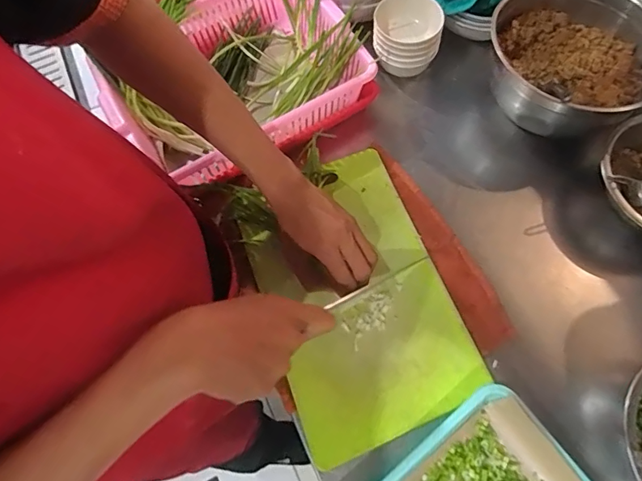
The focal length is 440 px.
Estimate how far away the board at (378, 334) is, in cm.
51.2
